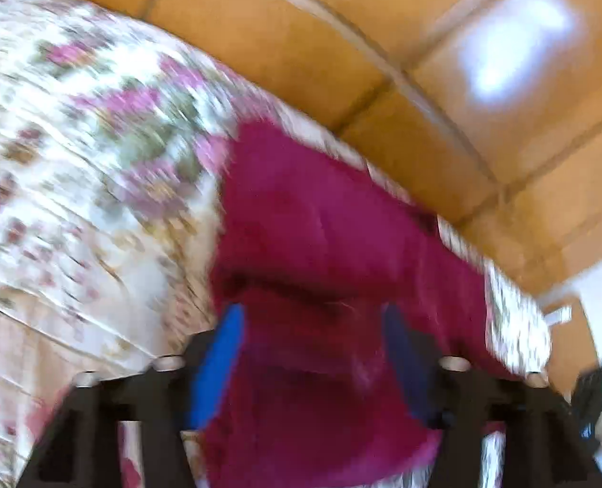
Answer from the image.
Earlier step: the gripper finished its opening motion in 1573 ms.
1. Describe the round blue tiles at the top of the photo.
The tiles there aren't round or blue; they are orange-brown with straight edges.
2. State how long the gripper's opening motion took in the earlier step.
1573 ms
3. Could you estimate how far the magenta garment at (313, 226) is from the camera in cm?
24.2cm.
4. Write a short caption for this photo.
A robot gripper reaches toward a dark magenta cloth item lying on a floral covering.
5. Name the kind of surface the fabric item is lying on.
It is lying on a light covering with a floral pattern.
